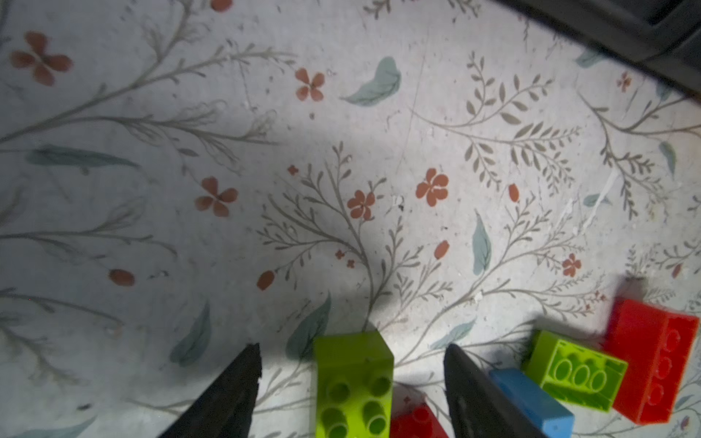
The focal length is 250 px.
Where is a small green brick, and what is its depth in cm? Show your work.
Pixel: (352, 382)
Opposite edges: (317, 384), (392, 384)
Span in pixels = 392 - 317 = 75 px
True span: about 3.1 cm
Distance = focal length * true span / span in pixels = 250 * 3.1 / 75 = 10.3 cm
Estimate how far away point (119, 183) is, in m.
0.085
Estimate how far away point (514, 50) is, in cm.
11.8
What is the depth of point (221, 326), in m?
0.099
